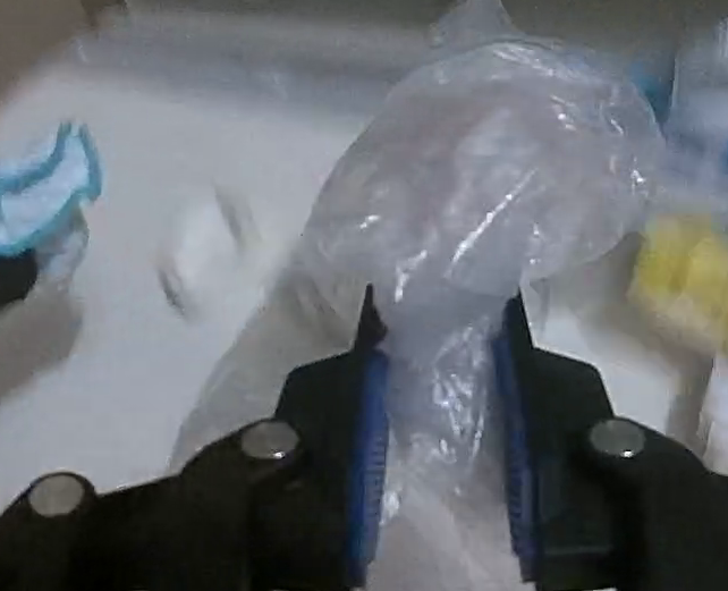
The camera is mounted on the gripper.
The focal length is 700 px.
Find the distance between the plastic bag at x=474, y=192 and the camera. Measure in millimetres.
Roughly 121 mm.

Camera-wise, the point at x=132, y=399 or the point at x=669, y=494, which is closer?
The point at x=669, y=494 is the nearer one.

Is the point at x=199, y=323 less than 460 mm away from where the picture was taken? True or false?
True.

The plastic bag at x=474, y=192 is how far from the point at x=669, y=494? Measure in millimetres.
Close to 67 mm.

